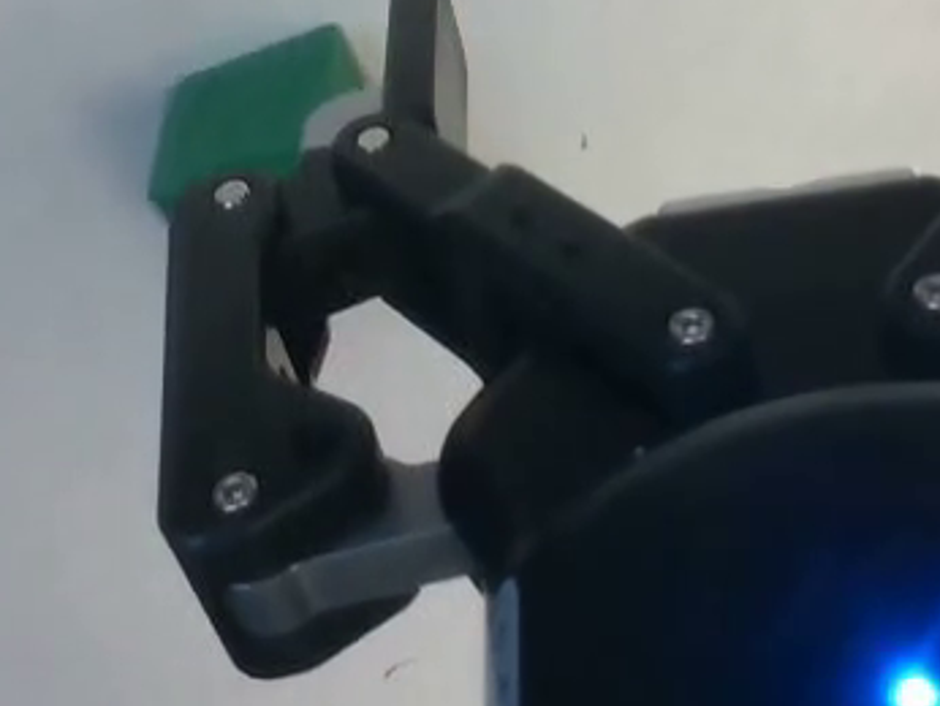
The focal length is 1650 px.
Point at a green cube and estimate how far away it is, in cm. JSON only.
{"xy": [235, 115], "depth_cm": 42.3}
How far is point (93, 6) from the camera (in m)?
0.435
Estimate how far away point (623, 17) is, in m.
0.443
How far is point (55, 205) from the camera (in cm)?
47.4
